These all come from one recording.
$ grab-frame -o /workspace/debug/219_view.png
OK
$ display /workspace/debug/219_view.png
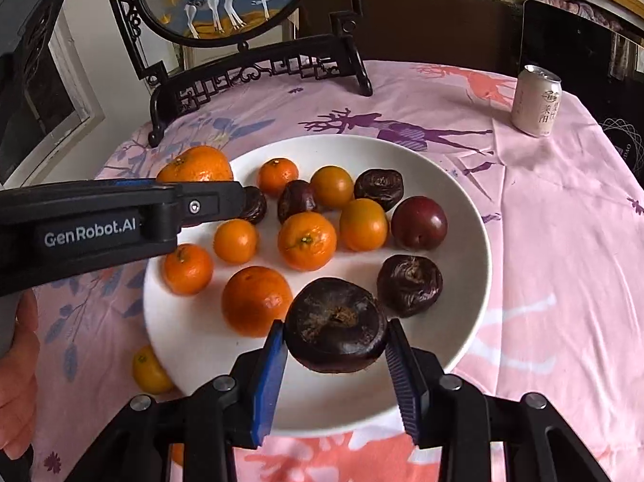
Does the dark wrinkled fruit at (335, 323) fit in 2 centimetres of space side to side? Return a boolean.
false
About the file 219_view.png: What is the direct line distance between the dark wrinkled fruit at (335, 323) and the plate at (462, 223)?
About 13.6 centimetres apart.
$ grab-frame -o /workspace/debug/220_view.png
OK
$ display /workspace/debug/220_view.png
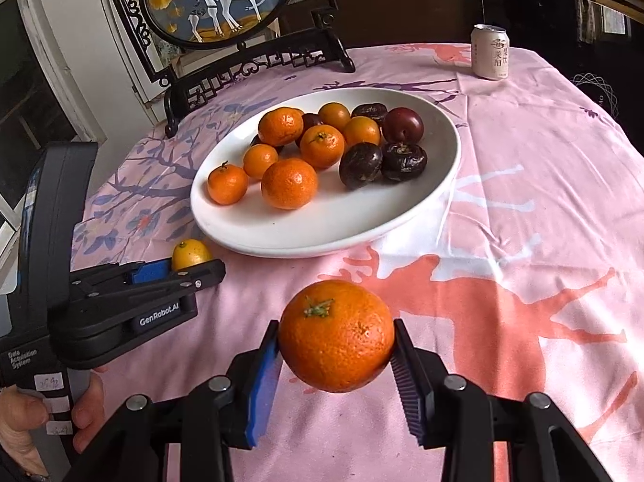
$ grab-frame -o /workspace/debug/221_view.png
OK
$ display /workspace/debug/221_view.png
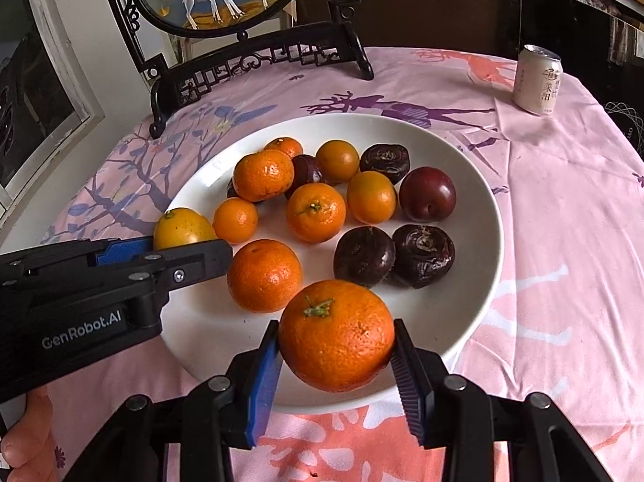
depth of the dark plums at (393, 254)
I'd estimate 16.1 centimetres.
